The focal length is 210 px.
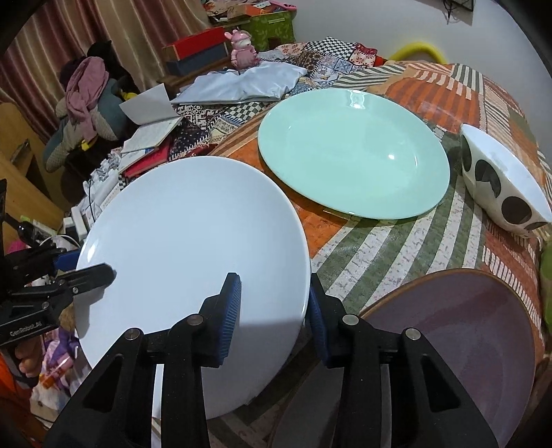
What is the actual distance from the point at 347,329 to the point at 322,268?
54mm

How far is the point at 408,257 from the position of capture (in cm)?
11.3

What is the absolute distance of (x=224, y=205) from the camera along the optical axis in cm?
14.9

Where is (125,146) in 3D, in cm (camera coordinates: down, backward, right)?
(-28.0, -56.2, -48.8)

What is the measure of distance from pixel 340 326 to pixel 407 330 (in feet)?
0.09

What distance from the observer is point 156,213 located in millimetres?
161

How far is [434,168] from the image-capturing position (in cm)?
14.4

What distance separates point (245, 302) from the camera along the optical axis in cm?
11.6

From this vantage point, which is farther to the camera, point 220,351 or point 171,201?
point 171,201

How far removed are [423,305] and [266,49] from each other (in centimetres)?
132.5

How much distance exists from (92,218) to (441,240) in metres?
0.72

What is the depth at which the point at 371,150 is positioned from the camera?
17.1 centimetres

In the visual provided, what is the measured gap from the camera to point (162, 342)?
0.07m

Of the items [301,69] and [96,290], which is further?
[301,69]

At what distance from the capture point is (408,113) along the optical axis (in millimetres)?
179

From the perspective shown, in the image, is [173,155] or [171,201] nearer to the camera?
[171,201]

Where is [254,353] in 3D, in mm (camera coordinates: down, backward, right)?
(63, -94, -8)

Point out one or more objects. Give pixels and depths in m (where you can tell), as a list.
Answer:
- large white plate [193, 234]: 0.149 m
- striped bedspread [396, 241]: 0.121 m
- mint green plate [351, 151]: 0.172 m
- purple plate [459, 338]
- pink toy [243, 48]: 0.675 m
